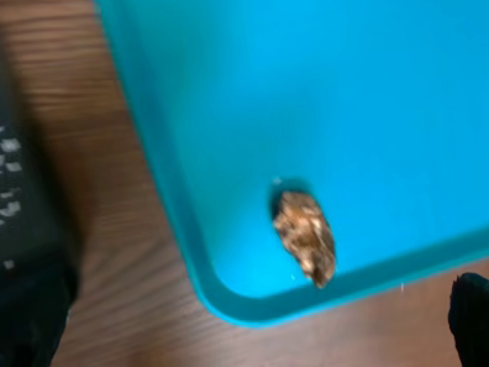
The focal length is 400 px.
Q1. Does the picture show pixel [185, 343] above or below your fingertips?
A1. Below.

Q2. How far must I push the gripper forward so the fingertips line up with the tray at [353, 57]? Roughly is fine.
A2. Around 7 in.

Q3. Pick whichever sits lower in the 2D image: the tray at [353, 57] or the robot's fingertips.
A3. The robot's fingertips.

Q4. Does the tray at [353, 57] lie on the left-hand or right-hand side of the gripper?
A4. Right.

